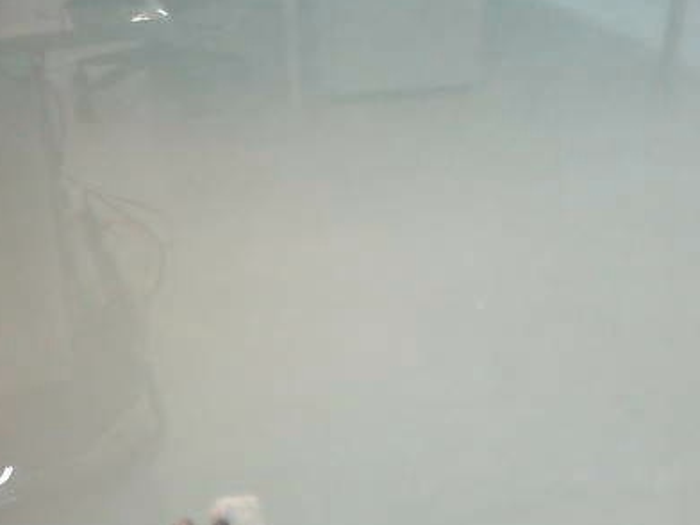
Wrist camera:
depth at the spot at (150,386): 0.496 meters.
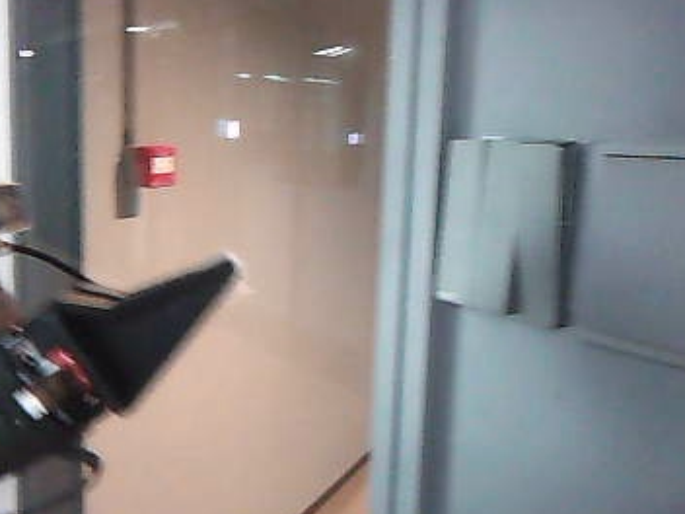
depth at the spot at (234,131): 2.349 meters.
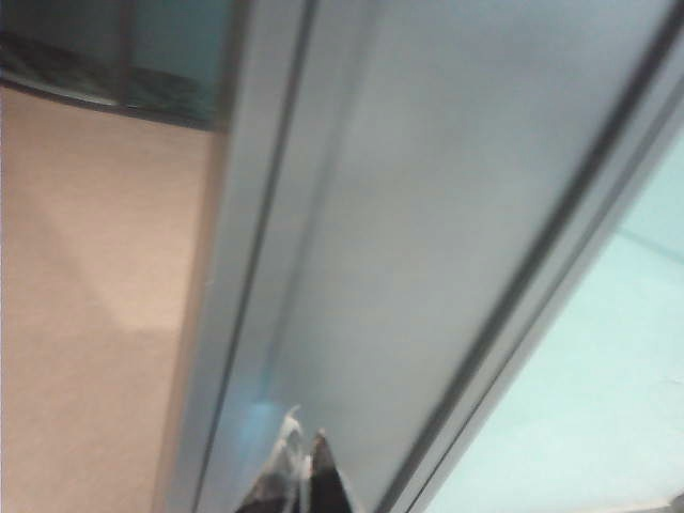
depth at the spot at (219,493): 0.450 meters.
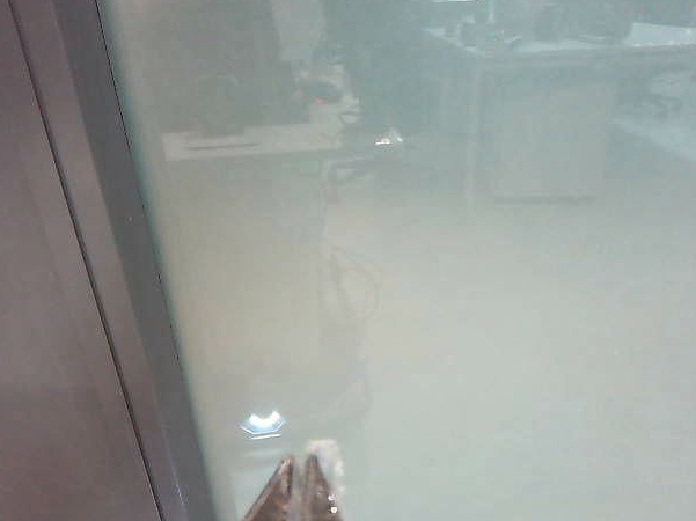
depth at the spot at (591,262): 0.437 meters.
